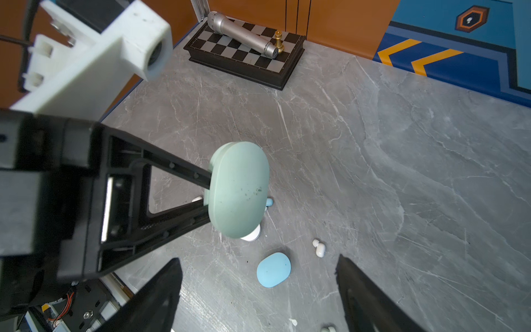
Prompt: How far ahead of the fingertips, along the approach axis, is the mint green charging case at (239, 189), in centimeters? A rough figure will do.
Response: approx. 3 centimeters

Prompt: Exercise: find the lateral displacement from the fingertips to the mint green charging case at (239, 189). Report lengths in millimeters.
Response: 13 millimeters left

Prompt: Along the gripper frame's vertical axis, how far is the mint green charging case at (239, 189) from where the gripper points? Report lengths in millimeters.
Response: 21 millimeters up

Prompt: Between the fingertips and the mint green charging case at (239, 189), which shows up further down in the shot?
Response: the fingertips

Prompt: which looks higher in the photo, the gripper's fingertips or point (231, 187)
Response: point (231, 187)

